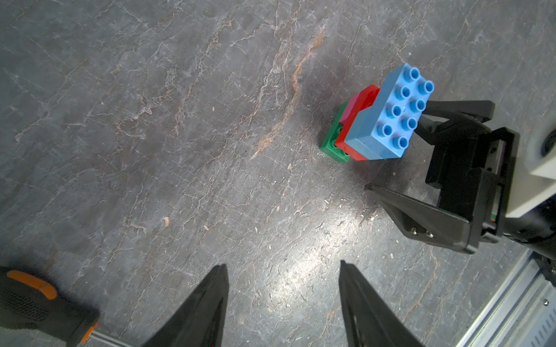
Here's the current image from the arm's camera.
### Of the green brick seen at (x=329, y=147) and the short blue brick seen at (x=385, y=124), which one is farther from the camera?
green brick

